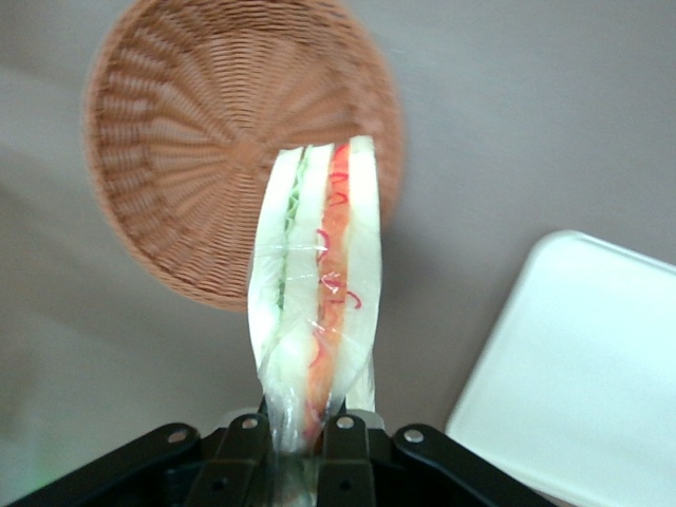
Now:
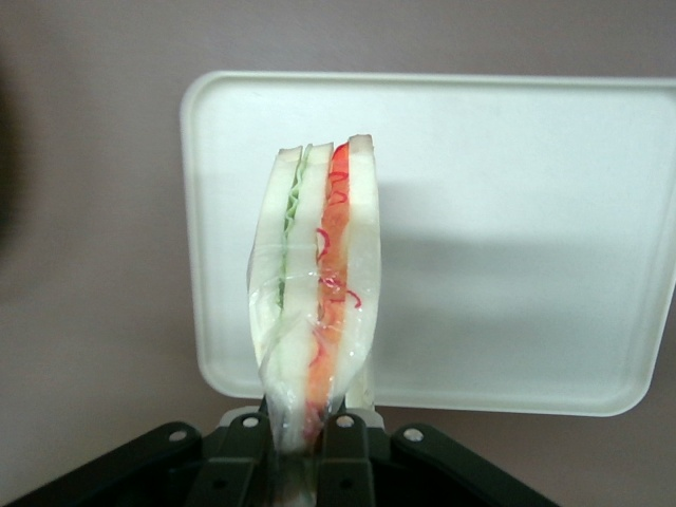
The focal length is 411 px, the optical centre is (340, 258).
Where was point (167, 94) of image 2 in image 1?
[524, 226]
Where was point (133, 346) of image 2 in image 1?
[393, 391]
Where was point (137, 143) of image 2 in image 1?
[481, 251]
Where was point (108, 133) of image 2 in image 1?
[461, 236]
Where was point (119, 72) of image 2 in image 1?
[494, 197]
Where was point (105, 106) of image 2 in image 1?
[469, 216]
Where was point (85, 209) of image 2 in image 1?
[410, 282]
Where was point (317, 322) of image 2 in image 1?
moved
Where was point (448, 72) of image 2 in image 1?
out of view
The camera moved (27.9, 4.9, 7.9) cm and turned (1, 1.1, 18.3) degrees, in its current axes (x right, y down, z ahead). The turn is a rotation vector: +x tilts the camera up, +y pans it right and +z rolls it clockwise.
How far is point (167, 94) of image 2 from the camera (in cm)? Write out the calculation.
Same point in image 1: (524, 226)
Lens distortion: small
Corrected for the turn = (524, 226) rotated by (-1, -1.1, -18.3) degrees = (496, 179)
Shift in x = 496 − 167 = 329 px
Pixels from centre = 496 − 340 = 156 px
Depth = (focal length × move right − pixels from centre × move ahead) ÷ shift = (411 × 27.9 − 156 × 7.9) ÷ 329 = (11466.9 − 1232.4) ÷ 329 = 10234.5 ÷ 329 = 31.1 cm
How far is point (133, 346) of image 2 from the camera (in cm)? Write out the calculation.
Same point in image 1: (393, 391)
Lens distortion: small
Corrected for the turn = (393, 391) rotated by (-1, -1.1, -18.3) degrees = (426, 376)
Shift in x = 426 − 133 = 293 px
Pixels from centre = 426 − 340 = 86 px
Depth = (focal length × move right − pixels from centre × move ahead) ÷ shift = (411 × 27.9 − 86 × 7.9) ÷ 293 = (11466.9 − 679.4) ÷ 293 = 10787.5 ÷ 293 = 36.8 cm
